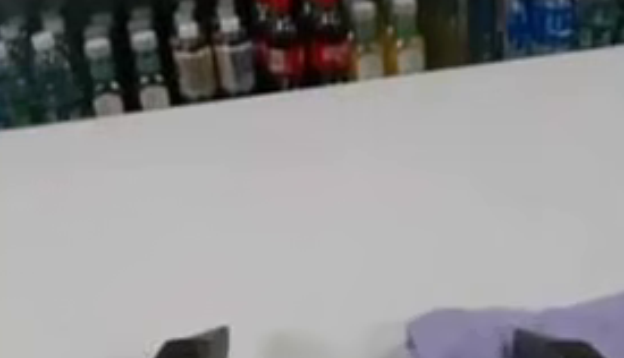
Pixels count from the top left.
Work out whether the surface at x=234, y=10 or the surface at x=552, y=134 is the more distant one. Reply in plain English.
Given the surface at x=234, y=10 and the surface at x=552, y=134, the farther one from the lens is the surface at x=234, y=10.
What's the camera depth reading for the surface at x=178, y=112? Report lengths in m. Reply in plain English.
As far as I can tell, the surface at x=178, y=112 is 0.414 m from the camera.
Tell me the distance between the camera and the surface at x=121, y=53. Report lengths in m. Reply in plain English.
The z-distance from the camera to the surface at x=121, y=53 is 1.253 m.
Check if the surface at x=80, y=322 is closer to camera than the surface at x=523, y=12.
Yes.
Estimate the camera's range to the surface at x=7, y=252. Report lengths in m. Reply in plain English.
Seen from the camera, the surface at x=7, y=252 lies at a depth of 0.319 m.
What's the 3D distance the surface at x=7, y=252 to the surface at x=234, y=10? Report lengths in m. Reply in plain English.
The distance of the surface at x=7, y=252 from the surface at x=234, y=10 is about 1.015 m.
